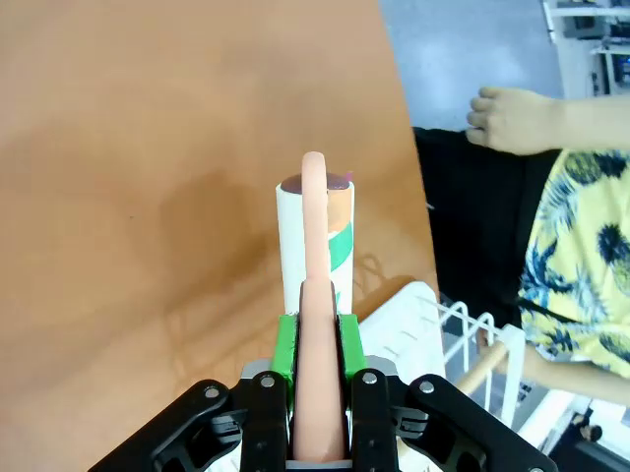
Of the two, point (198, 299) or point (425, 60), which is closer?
point (198, 299)

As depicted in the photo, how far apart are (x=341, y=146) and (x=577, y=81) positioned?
3173 mm

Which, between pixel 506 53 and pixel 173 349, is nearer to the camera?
pixel 173 349

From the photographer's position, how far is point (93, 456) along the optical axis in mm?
224

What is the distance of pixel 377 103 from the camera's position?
0.290 m

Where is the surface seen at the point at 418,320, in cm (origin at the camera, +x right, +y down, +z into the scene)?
(11.8, 8.9, 38.8)

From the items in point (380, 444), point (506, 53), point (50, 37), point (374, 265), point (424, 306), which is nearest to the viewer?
point (380, 444)

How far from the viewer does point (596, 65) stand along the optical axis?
239.7 cm

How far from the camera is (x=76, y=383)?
0.681 feet

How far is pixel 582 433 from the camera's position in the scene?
3.340 m

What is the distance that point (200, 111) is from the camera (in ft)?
0.708

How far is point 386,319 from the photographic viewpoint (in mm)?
359

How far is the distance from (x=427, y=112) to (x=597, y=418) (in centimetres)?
464.3

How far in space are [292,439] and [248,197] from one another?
18.4cm

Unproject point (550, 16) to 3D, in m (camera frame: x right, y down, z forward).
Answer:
(1.719, -1.640, 1.807)

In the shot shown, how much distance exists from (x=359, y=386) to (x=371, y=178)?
0.231 m

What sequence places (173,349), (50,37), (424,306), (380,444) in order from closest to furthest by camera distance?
(380,444) → (50,37) → (173,349) → (424,306)

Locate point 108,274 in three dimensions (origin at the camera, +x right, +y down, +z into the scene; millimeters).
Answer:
(-136, 22, 208)

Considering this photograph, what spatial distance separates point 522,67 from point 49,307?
7.843 ft

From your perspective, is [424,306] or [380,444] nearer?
[380,444]

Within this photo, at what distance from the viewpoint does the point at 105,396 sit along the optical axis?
0.223 meters

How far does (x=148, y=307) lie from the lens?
0.229 meters

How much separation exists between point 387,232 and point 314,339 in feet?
0.728
